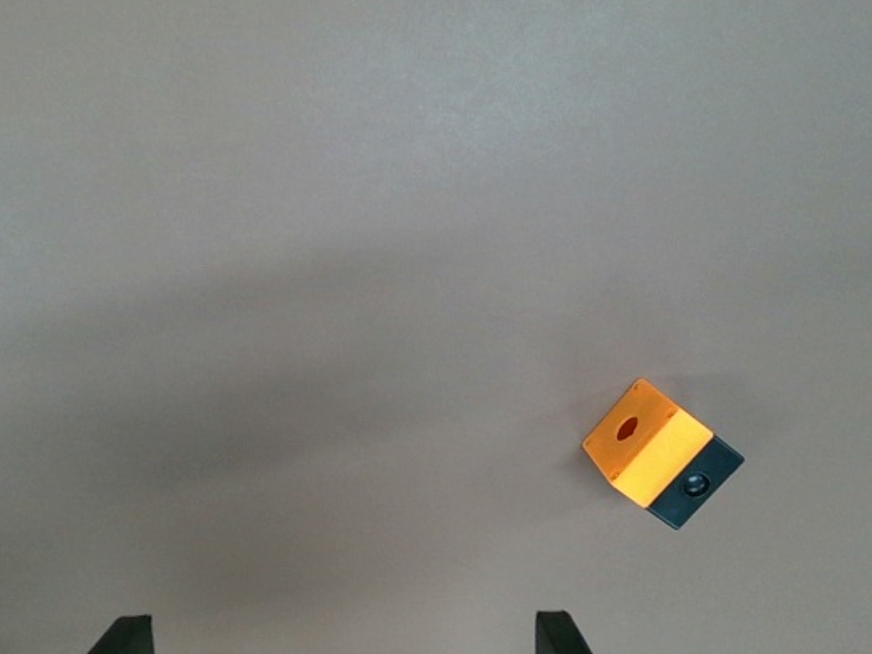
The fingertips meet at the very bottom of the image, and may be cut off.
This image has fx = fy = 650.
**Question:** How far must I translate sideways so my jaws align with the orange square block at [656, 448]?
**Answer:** 20.0 centimetres right.

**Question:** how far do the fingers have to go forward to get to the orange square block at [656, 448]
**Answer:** 28.5 centimetres.

